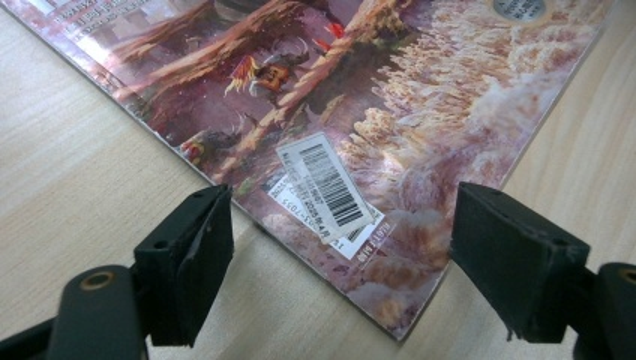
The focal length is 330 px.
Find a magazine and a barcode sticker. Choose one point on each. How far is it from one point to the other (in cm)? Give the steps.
Magazine: at (338, 105), depth ≈ 12.9 cm
Barcode sticker: at (332, 201), depth ≈ 11.0 cm
Difference in the image plane ≈ 3.7 cm
Depth difference = 12.9 - 11.0 = 1.9 cm
Total distance = sqrt(difference in the image plane^2 + depth difference^2) = sqrt(3.7^2 + 1.9^2) = 4.2 cm
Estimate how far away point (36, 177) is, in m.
0.122
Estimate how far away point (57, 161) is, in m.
0.125
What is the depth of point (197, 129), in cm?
12.3
